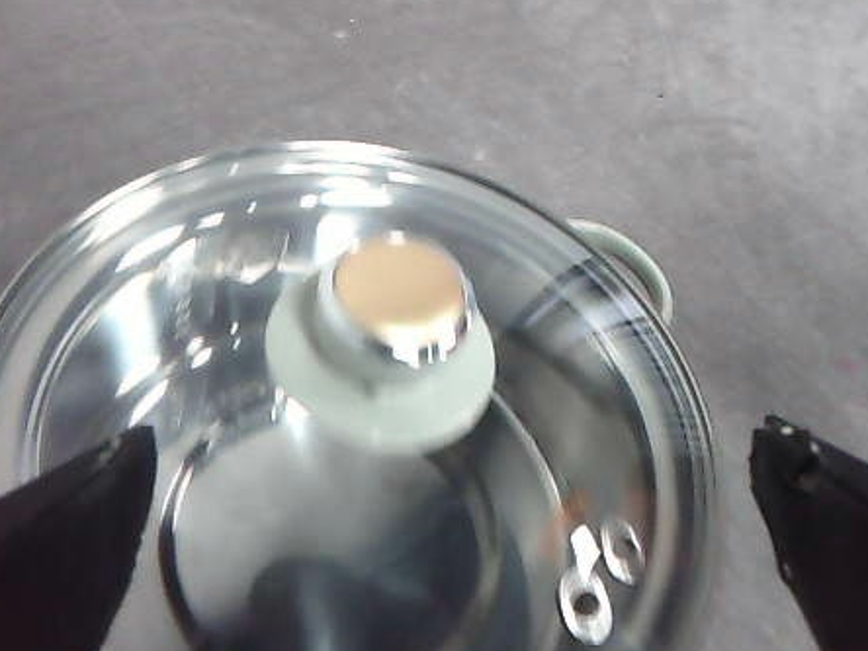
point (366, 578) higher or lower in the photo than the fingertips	lower
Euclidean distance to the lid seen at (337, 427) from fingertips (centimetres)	13.1
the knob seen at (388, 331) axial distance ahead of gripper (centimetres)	11.4
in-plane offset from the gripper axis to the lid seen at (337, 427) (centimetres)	left by 3.5, down by 6.1
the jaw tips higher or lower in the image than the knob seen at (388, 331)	lower
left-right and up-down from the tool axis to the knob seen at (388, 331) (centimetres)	left by 2.0, down by 3.2
